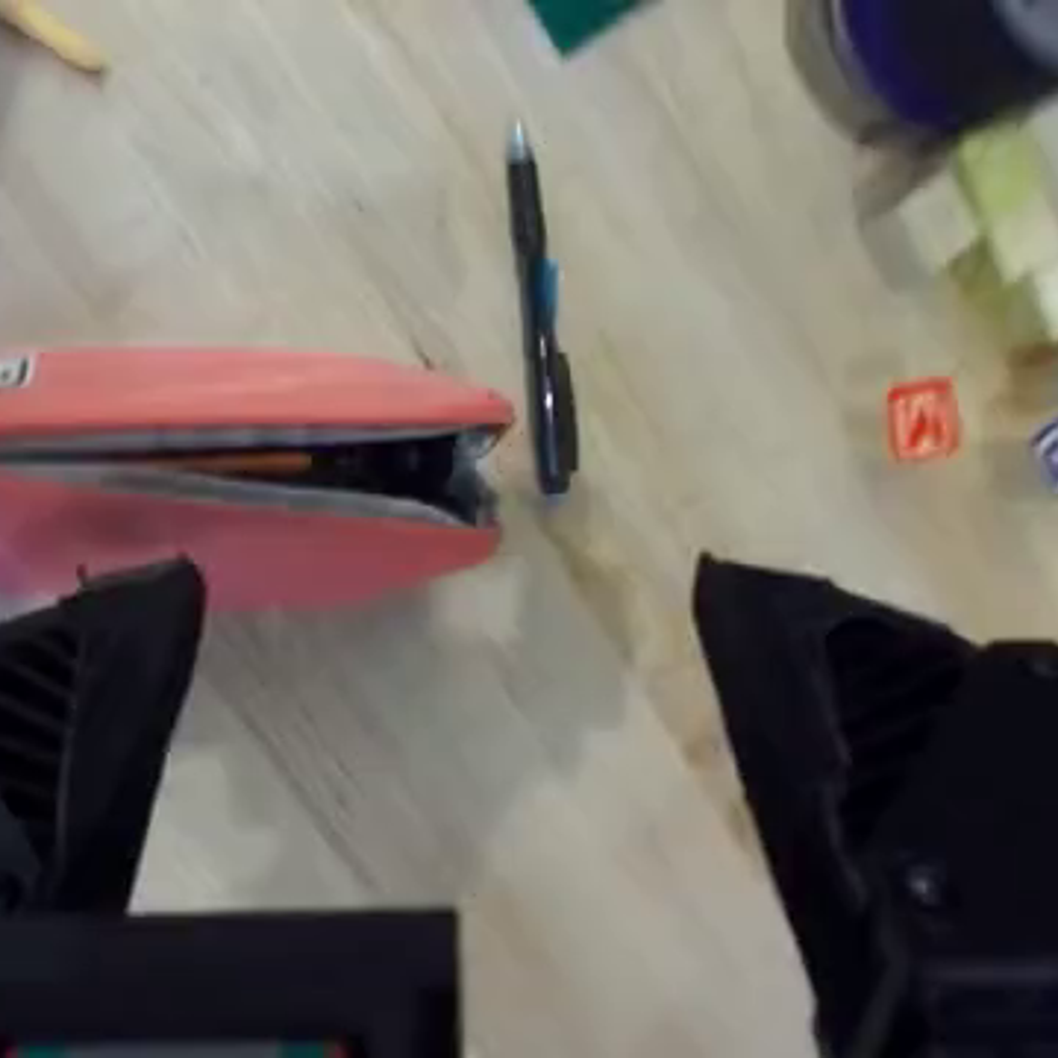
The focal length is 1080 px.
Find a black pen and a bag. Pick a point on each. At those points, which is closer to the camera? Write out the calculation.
Black pen: pixel (536, 310), depth ≈ 41.4 cm
Bag: pixel (139, 465), depth ≈ 30.4 cm
Depths: 30.4 < 41.4
Closer to the camera: bag
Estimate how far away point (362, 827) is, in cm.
41.6
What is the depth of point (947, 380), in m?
0.42
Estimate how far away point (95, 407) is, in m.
0.30
